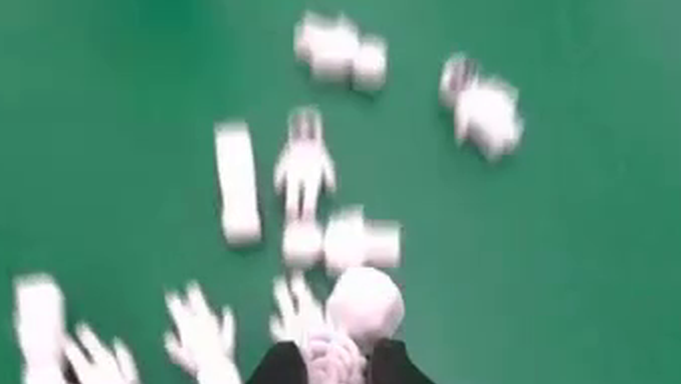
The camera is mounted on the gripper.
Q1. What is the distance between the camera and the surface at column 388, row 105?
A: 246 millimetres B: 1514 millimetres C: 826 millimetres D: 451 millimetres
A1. A

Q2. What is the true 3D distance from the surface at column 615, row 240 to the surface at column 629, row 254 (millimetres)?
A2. 6 millimetres.

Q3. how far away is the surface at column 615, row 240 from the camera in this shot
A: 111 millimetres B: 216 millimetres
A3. B

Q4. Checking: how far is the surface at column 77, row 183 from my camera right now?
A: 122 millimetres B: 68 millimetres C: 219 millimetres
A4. C

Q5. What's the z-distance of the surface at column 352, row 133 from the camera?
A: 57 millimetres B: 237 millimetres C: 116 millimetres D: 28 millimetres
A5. B

